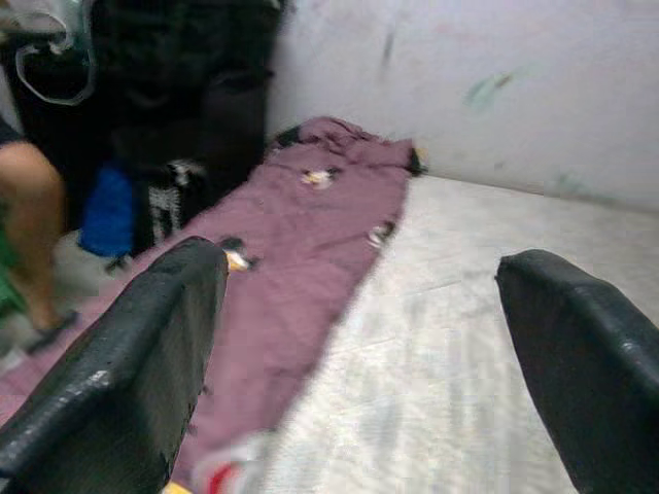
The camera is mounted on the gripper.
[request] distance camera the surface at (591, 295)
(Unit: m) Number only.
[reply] 0.072
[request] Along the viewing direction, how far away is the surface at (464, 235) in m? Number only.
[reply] 0.983
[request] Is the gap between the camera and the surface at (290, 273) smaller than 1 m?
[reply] yes
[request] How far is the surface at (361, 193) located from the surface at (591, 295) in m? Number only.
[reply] 1.004
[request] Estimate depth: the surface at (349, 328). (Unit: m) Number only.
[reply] 0.665
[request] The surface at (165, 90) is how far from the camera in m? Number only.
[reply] 1.056
